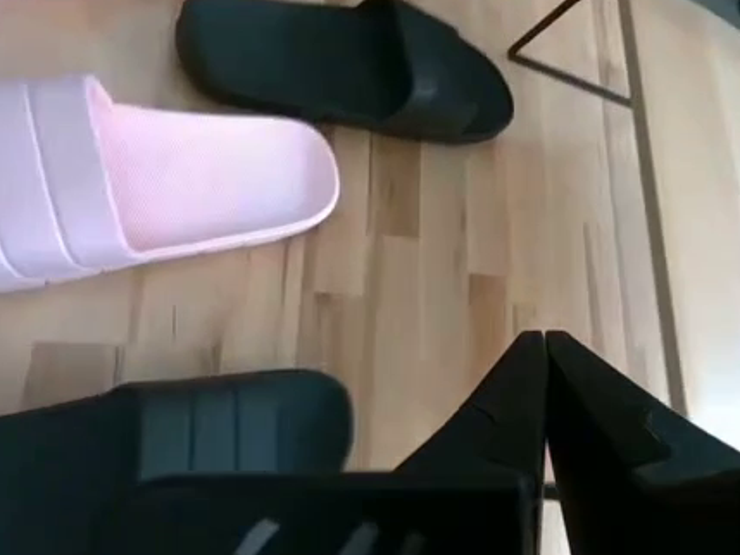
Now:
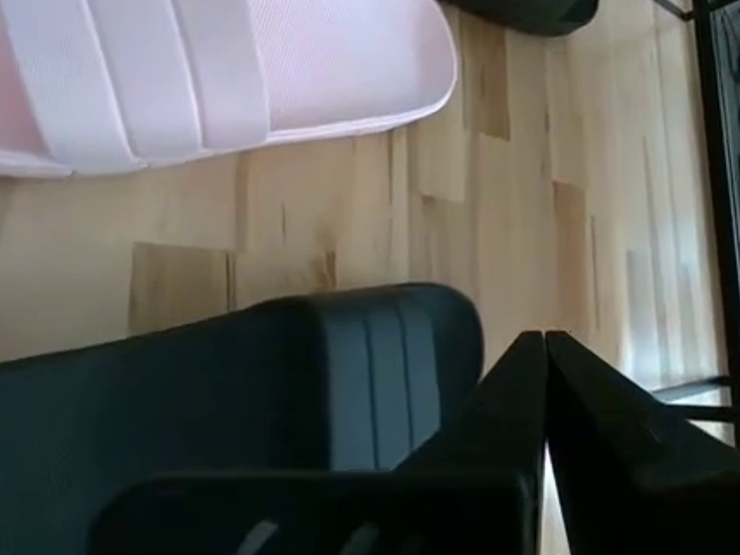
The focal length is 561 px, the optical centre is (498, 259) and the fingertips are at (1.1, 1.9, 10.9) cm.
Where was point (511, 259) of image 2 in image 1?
[413, 346]
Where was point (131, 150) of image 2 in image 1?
[17, 272]
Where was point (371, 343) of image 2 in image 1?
[196, 424]
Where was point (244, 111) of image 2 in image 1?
[101, 239]
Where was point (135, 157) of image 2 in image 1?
[23, 277]
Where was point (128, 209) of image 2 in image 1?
[34, 315]
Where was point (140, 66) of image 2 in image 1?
[16, 212]
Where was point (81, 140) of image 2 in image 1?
out of view
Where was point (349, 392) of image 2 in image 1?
[165, 463]
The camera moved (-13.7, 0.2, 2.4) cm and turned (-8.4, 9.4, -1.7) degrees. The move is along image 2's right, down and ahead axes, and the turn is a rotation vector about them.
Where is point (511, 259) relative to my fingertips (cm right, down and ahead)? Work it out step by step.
Match in image 1: (413, 346)
Lens distortion: small
With the camera's turn undone = (413, 346) rotated by (8.4, -9.4, 1.7) degrees = (316, 261)
Parallax in x = 316 - 511 = -195 px
Pixels from centre = 316 - 498 = -182 px
Depth = (focal length * move right - pixels from centre * move ahead) / parallax = (561 * (-13.7) - (-182) * 2.4) / (-195) = (-7685.7 - (-436.8)) / (-195) = -7248.9 / (-195) = 37.2 cm
Right of the camera = (x - centre x) * depth / focal length = (511 - 498) * 37.2 / 561 = 0.9 cm
Down from the camera = (y - centre y) * depth / focal length = (259 - 259) * 37.2 / 561 = 0.0 cm
Offset = (right, down, depth) - fingertips = (0.9, 0.0, 37.2) - (1.1, 1.9, 10.9) = (-0.2, -1.9, 26.3) cm
Would the fingertips close on that exact spot? no
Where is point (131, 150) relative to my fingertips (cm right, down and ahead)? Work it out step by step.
Match in image 1: (17, 272)
Lens distortion: small
With the camera's turn undone = (17, 272) rotated by (8.4, -9.4, 1.7) degrees = (-176, 165)
Parallax in x = -176 - 131 = -307 px
Pixels from centre = -176 - 498 = -674 px
Depth = (focal length * move right - pixels from centre * move ahead) / parallax = (561 * (-13.7) - (-674) * 2.4) / (-307) = (-7685.7 - (-1617.6)) / (-307) = -6068.1 / (-307) = 19.8 cm
Right of the camera ~ -13.1 cm
Down from the camera ~ -3.9 cm
Offset = (right, down, depth) - fingertips = (-13.1, -3.9, 19.8) - (1.1, 1.9, 10.9) = (-14.2, -5.8, 8.9) cm
Would the fingertips close on that exact spot? no
